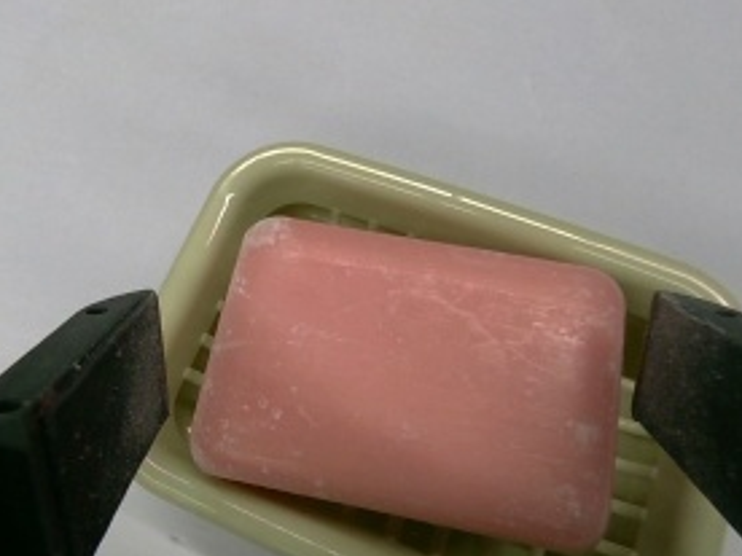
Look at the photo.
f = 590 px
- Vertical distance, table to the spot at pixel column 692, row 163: 0 cm
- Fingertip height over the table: 4 cm
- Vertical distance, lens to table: 15 cm
